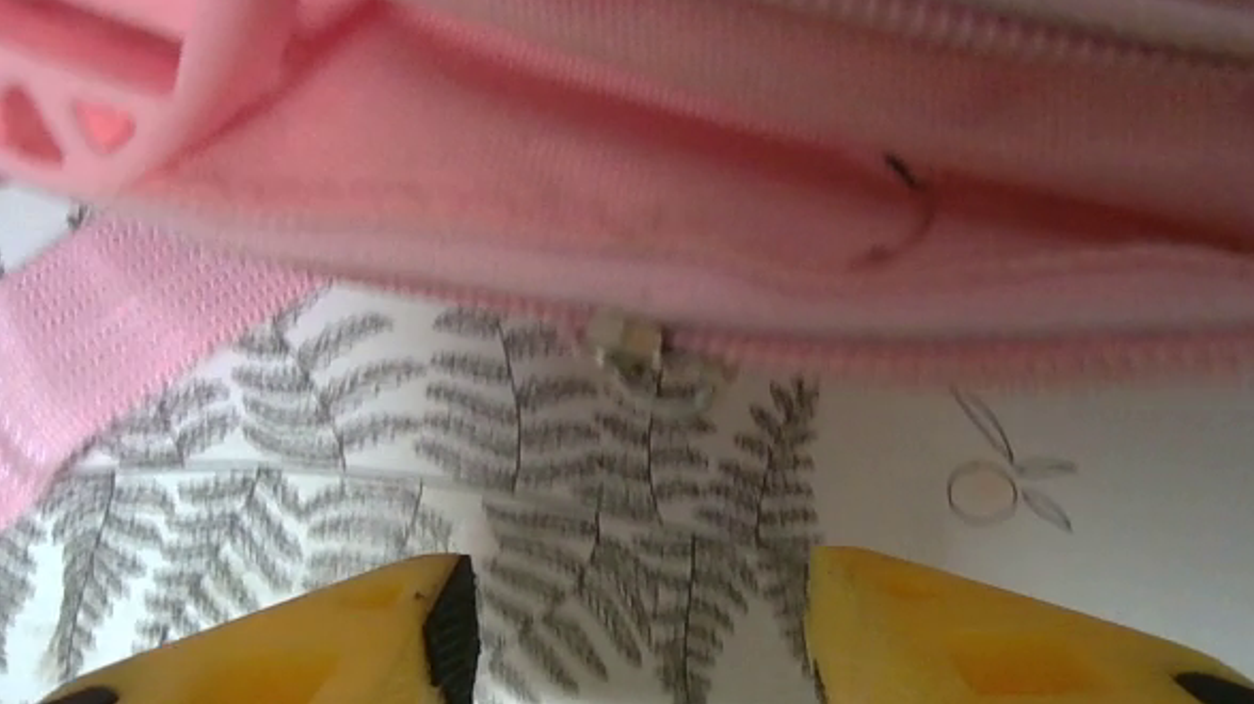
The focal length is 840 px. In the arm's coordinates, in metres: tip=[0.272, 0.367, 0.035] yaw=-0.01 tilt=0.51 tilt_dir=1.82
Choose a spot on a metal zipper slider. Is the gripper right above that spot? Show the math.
Metal zipper slider: at (662, 380)
Going straight down, the gripper lands at: (658, 545)
Error right in the image ≈ 0.001 m
Error up in the image ≈ 0.022 m
Image right, in the arm's axes = (cos(yaw), sin(yaw)) = (cos(-0.01), sin(-0.01)) = (1.000, -0.010)
Image up, in the arm's axes = (-sin(yaw), cos(yaw)) = (0.010, 1.000)
Move = error right · image right + error up · image up = 0.001 · (1.000, -0.010) + 0.022 · (0.010, 1.000) = (0.001, 0.022) m
New position = tip + move = (0.272, 0.367) + (0.001, 0.022) = (0.273, 0.389) m
Distance to move = √(0.001² + 0.022²) = 0.022 m
Lined up (within 0.02 m)? 0.022 ≥ 0.02, so no
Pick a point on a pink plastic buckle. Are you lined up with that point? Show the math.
Pink plastic buckle: at (90, 60)
Going straight down, the gripper lands at: (658, 545)
Error right in the image ≈ -0.044 m
Error up in the image ≈ 0.053 m
Image right, in the arm's axes = (cos(yaw), sin(yaw)) = (cos(-0.01), sin(-0.01)) = (1.000, -0.010)
Image up, in the arm's axes = (-sin(yaw), cos(yaw)) = (0.010, 1.000)
Move = error right · image right + error up · image up = -0.044 · (1.000, -0.010) + 0.053 · (0.010, 1.000) = (-0.043, 0.053) m
New position = tip + move = (0.272, 0.367) + (-0.043, 0.053) = (0.229, 0.420) m
Distance to move = √((-0.043)² + 0.053²) = 0.068 m
Lined up (within 0.02 m)? 0.068 ≥ 0.02, so no
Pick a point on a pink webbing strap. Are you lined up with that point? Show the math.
Pink webbing strap: at (84, 331)
Going straight down, the gripper lands at: (658, 545)
Error right in the image ≈ -0.084 m
Error up in the image ≈ 0.029 m
Image right, in the arm's axes = (cos(yaw), sin(yaw)) = (cos(-0.01), sin(-0.01)) = (1.000, -0.010)
Image up, in the arm's axes = (-sin(yaw), cos(yaw)) = (0.010, 1.000)
Move = error right · image right + error up · image up = -0.084 · (1.000, -0.010) + 0.029 · (0.010, 1.000) = (-0.084, 0.030) m
New position = tip + move = (0.272, 0.367) + (-0.084, 0.030) = (0.188, 0.397) m
Distance to move = √((-0.084)² + 0.030²) = 0.089 m
Lined up (within 0.02 m)? 0.089 ≥ 0.02, so no
